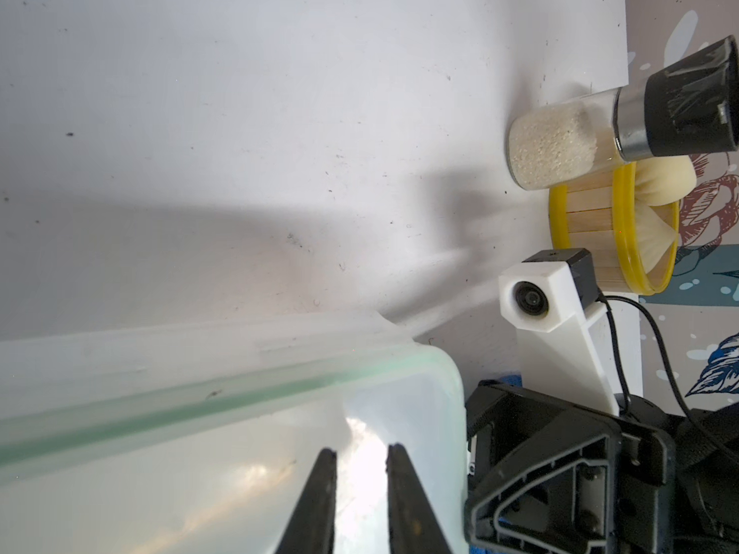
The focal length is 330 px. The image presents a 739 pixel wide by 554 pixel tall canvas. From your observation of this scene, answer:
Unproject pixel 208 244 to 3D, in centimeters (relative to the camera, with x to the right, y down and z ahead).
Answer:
(-6.9, -1.3, 13.9)

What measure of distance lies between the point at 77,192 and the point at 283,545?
0.125 m

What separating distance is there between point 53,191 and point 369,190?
13.7cm

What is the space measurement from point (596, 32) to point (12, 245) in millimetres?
571

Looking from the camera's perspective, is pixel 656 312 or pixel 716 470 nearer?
pixel 716 470

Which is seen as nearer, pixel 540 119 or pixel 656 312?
pixel 540 119

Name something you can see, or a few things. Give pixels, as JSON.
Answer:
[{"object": "lid", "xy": [191, 471]}]

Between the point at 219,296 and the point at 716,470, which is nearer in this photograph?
the point at 219,296

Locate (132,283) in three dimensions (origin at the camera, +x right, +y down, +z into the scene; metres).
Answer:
(-0.090, 0.002, 0.123)

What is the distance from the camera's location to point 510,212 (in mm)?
294

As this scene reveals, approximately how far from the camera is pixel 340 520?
0.616ft

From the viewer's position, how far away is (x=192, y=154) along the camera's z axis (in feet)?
0.442

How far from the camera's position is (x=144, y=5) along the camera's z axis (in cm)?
12.4

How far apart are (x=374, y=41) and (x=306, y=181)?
9.5cm

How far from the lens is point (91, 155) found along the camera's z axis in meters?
0.114

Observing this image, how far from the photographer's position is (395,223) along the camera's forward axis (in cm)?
20.6

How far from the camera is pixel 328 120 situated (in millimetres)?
175

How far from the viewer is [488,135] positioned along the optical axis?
27.0 centimetres
